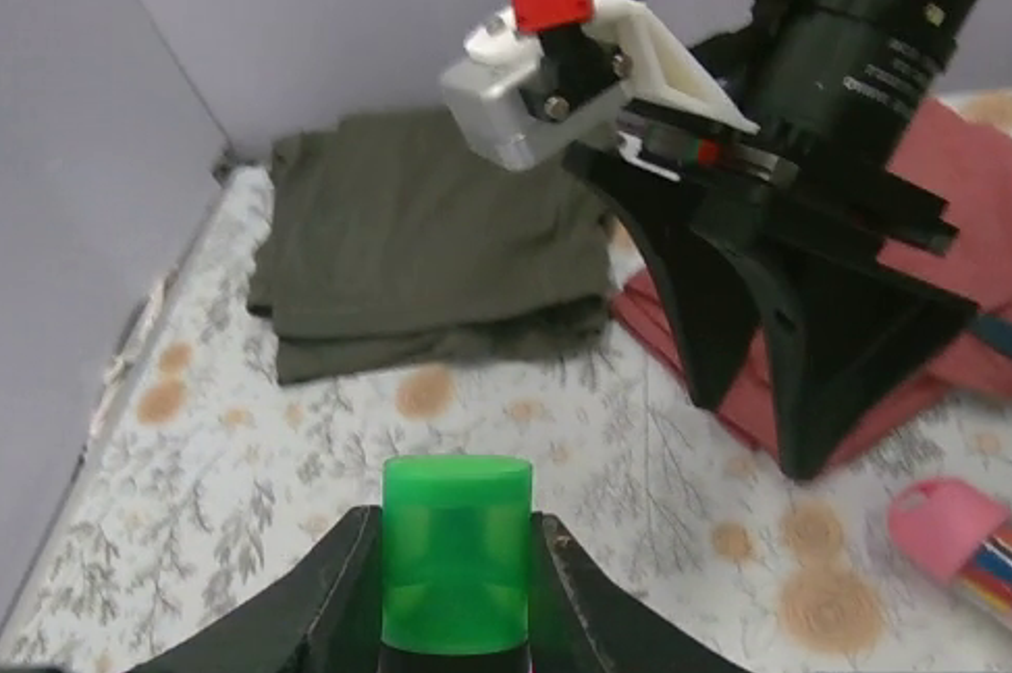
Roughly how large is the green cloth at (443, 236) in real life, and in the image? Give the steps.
Physical span ≈ 24.7 cm
Opposite edges: (257, 255), (603, 221)
Span in the image = √((603 − 257)² + (255 − 221)²) = 348 px
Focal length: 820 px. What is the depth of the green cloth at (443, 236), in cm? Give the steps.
Depth = focal length × physical span / span in the image = 820 × 24.7 / 348 = 58.2 cm
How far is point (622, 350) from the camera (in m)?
0.498
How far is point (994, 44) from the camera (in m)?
0.542
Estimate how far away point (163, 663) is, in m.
0.079
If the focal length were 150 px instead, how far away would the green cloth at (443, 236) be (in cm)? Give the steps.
Depth = focal length × physical span / span in the image = 150 × 24.7 / 348 = 10.6 cm
